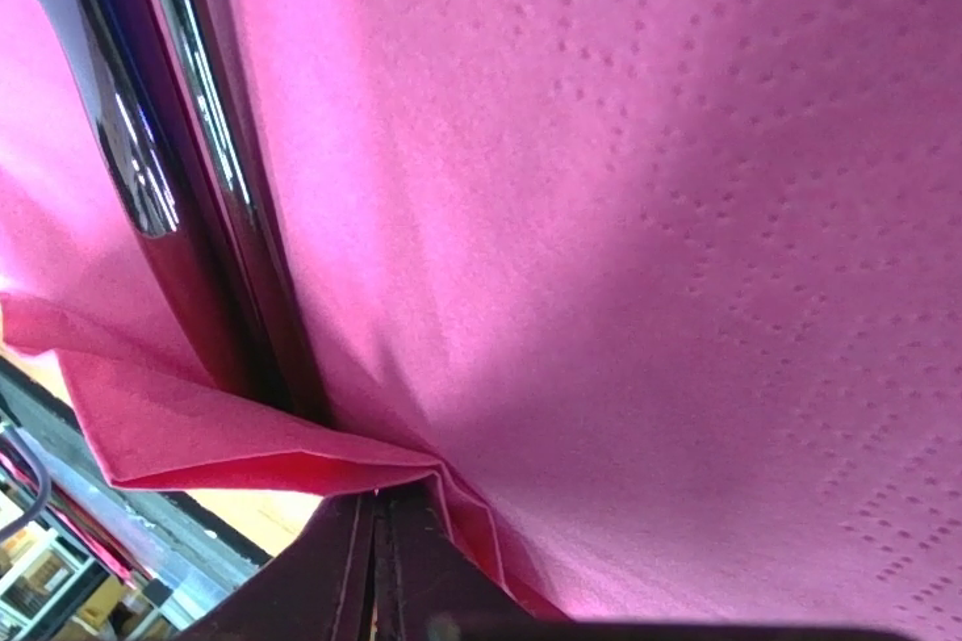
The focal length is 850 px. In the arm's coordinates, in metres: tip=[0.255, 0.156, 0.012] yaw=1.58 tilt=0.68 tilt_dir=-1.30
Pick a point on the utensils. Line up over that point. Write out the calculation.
Utensils: pixel (149, 135)
Spot straight below the gripper: (377, 477)
Gap right in the picture ≈ -0.033 m
Gap up in the picture ≈ 0.062 m
Picture right, in the arm's axes = (cos(yaw), sin(yaw)) = (cos(1.58), sin(1.58)) = (-0.009, 1.000)
Picture up, in the arm's axes = (-sin(yaw), cos(yaw)) = (-1.000, -0.009)
Move = gap right × picture right + gap up × picture up = -0.033 × (-0.009, 1.000) + 0.062 × (-1.000, -0.009) = (-0.062, -0.034) m
Target = tip + move = (0.255, 0.156) + (-0.062, -0.034) = (0.193, 0.122) m
Length of the move = √((-0.062)² + (-0.034)²) = 0.071 m
Lined up already (within 0.02 m)? 0.071 ≥ 0.02, so no
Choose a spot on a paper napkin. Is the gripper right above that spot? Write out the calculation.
Paper napkin: pixel (770, 272)
Spot straight below the gripper: (377, 477)
Gap right in the picture ≈ 0.038 m
Gap up in the picture ≈ 0.089 m
Picture right, in the arm's axes = (cos(yaw), sin(yaw)) = (cos(1.58), sin(1.58)) = (-0.009, 1.000)
Picture up, in the arm's axes = (-sin(yaw), cos(yaw)) = (-1.000, -0.009)
Move = gap right × picture right + gap up × picture up = 0.038 × (-0.009, 1.000) + 0.089 × (-1.000, -0.009) = (-0.089, 0.037) m
Target = tip + move = (0.255, 0.156) + (-0.089, 0.037) = (0.166, 0.193) m
Length of the move = √((-0.089)² + 0.037²) = 0.096 m
Lined up (within 0.02 m)? 0.096 ≥ 0.02, so no
